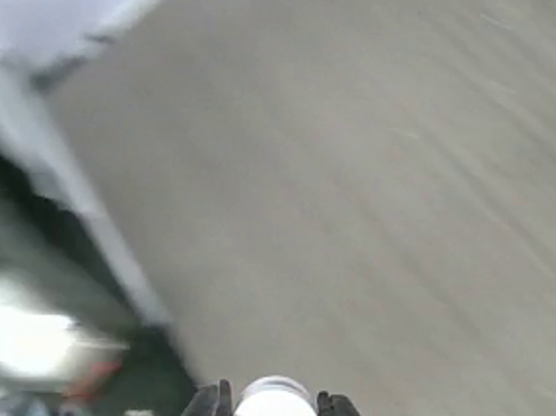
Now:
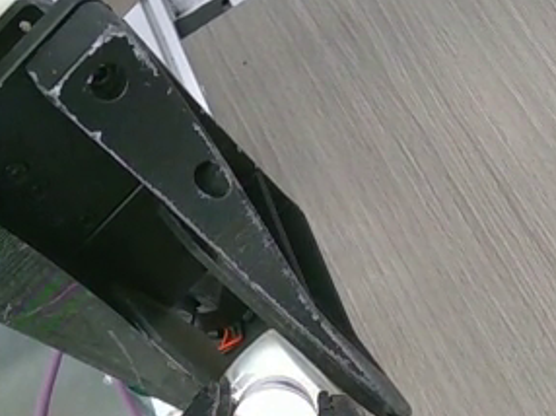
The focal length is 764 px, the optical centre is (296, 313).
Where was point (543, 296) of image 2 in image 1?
[387, 270]
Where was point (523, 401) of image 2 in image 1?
[383, 371]
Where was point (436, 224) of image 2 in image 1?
[282, 224]
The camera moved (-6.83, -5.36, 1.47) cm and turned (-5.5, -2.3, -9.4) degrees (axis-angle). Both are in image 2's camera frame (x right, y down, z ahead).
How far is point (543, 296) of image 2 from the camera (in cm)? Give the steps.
Same point in image 1: (387, 270)
Lens distortion: small
With the camera's turn undone = (387, 270) rotated by (5.5, 2.3, 9.4) degrees = (431, 214)
Shift in x = 431 - 543 = -112 px
Pixels from centre = 431 - 296 = 135 px
Depth = (focal length · move right - pixels from centre · move ahead) / shift = (764 · (-6.83) - 135 · 1.47) / (-112) = (-5218.12 - 198.45) / (-112) = -5416.57 / (-112) = 48.4 cm
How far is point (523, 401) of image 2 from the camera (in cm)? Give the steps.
Same point in image 1: (383, 371)
Lens distortion: small
With the camera's turn undone = (383, 371) rotated by (5.5, 2.3, 9.4) degrees = (409, 314)
Shift in x = 409 - 523 = -114 px
Pixels from centre = 409 - 296 = 113 px
Depth = (focal length · move right - pixels from centre · move ahead) / shift = (764 · (-6.83) - 113 · 1.47) / (-114) = (-5218.12 - 166.11) / (-114) = -5384.23 / (-114) = 47.2 cm
